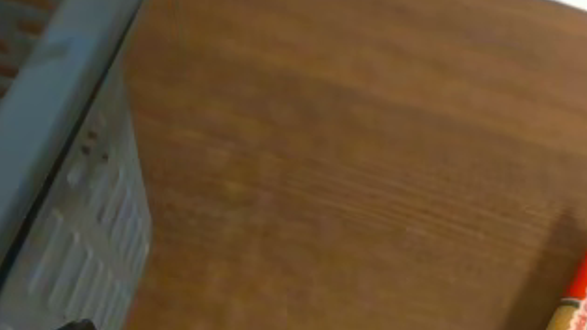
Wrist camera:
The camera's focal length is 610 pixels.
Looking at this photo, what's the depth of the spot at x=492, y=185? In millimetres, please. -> Around 448 mm.
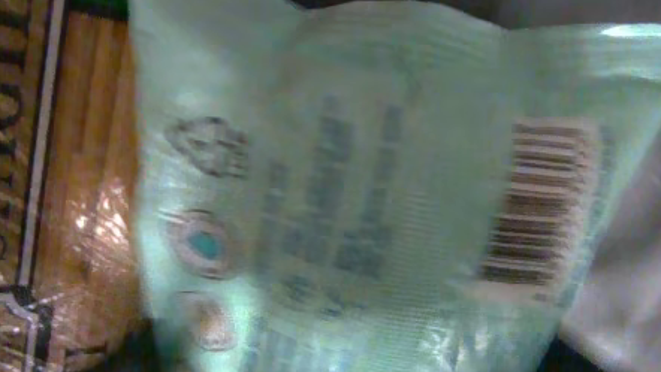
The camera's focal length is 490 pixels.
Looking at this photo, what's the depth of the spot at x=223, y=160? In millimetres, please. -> Around 80 mm.
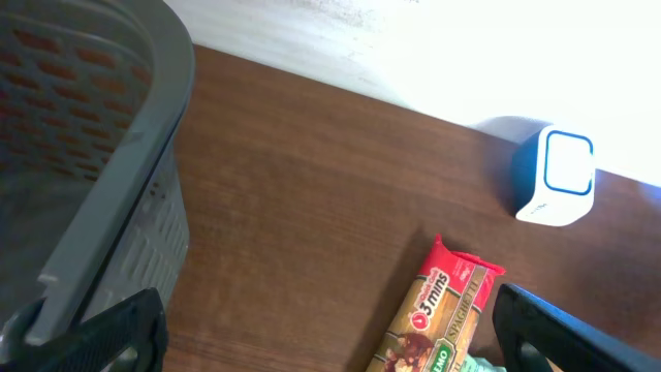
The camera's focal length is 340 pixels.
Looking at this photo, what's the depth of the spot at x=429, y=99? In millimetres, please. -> Around 537 mm.
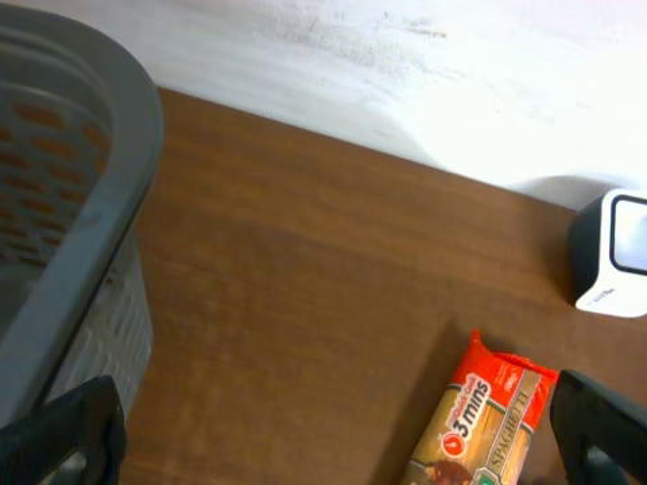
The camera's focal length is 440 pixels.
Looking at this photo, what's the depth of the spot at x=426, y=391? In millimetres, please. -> Around 427 mm.
